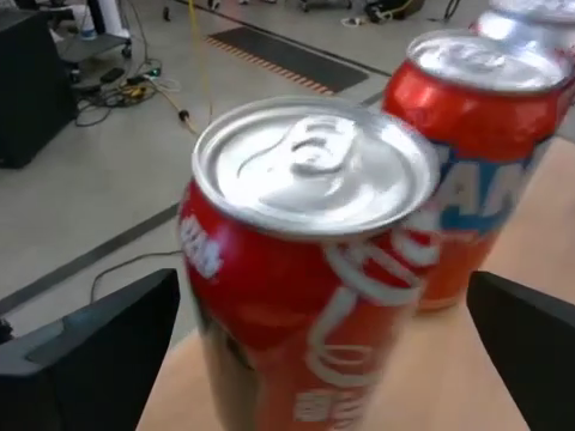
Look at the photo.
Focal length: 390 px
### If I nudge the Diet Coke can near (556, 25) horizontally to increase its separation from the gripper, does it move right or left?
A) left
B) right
B

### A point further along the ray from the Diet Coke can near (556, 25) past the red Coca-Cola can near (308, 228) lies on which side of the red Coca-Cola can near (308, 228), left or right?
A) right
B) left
B

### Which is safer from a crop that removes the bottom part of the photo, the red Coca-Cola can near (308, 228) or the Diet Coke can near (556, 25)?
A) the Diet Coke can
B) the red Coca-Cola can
A

